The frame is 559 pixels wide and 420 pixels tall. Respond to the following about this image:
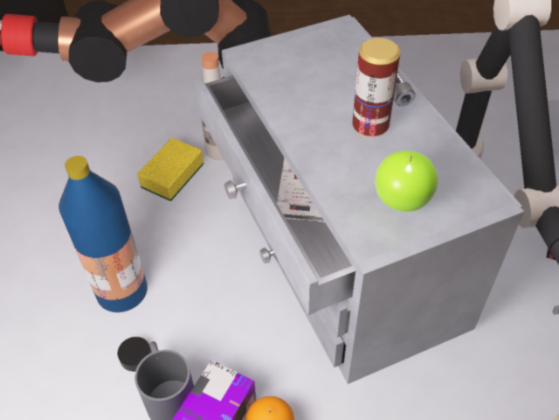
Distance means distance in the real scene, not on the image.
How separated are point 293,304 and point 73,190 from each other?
0.409 m

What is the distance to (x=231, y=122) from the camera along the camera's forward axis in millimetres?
1091

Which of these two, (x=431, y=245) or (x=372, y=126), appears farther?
(x=372, y=126)

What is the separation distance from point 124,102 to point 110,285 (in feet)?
1.758

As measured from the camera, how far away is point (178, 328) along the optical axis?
1.081 meters

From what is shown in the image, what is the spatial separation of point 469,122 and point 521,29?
0.274 metres

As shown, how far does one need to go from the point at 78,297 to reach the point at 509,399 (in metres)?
0.711

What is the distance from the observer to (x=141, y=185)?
1270mm

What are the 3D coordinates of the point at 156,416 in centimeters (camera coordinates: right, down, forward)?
(-17.5, 29.5, 94.8)

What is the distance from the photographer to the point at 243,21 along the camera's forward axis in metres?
1.261

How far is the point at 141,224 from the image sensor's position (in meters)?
1.222

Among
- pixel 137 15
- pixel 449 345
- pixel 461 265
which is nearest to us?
pixel 461 265

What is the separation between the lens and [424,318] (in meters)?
0.958

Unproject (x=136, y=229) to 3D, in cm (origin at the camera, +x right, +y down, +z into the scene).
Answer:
(-26.1, 3.6, 121.4)

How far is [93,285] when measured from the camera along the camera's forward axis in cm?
105.7

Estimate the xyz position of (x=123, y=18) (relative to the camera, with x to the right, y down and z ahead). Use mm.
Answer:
(-287, -351, 1221)

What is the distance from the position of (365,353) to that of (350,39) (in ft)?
1.638

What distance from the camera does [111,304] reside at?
108.4 cm

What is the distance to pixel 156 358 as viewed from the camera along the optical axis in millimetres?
957

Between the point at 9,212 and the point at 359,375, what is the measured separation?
2.351 feet

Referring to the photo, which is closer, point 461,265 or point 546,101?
point 461,265

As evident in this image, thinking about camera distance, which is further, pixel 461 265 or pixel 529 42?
pixel 529 42

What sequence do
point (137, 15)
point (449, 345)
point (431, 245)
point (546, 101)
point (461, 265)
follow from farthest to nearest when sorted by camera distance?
point (137, 15) → point (449, 345) → point (546, 101) → point (461, 265) → point (431, 245)
